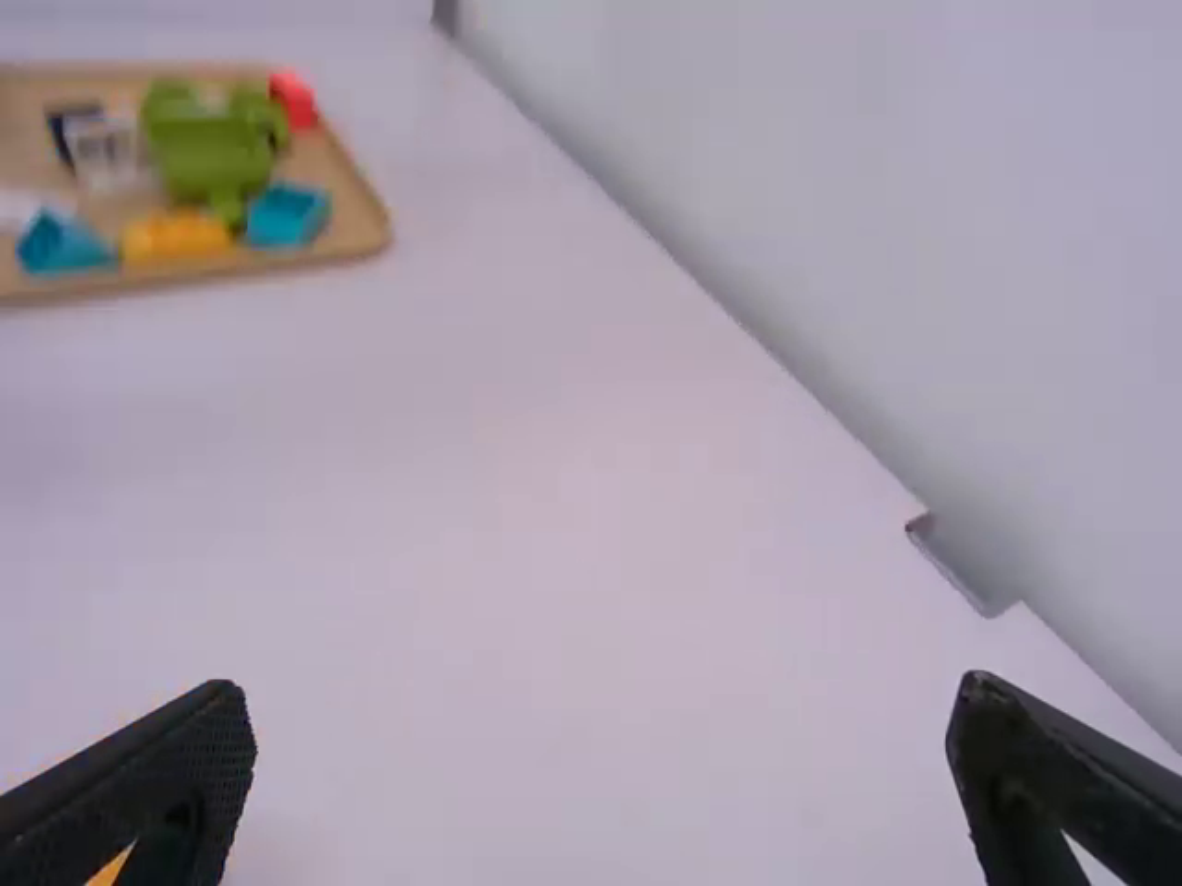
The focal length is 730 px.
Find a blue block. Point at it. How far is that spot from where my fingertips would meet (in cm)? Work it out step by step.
Where the fingertips would meet: pixel (598, 716), depth ≈ 9.5 cm
Blue block: pixel (285, 216), depth ≈ 44.4 cm
Forward = object depth − fingertip depth = 44.4 − 9.5 = 34.9 cm
Right of the fingertips ≈ -19.0 cm
Down from the fingertips ≈ -18.0 cm
Total distance = √(forward² + right² + down²) = √(34.9² + (-19.0)² + (-18.0)²) = 43.6 cm
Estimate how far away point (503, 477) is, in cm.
37.1
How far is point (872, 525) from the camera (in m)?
0.404
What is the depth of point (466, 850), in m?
0.252
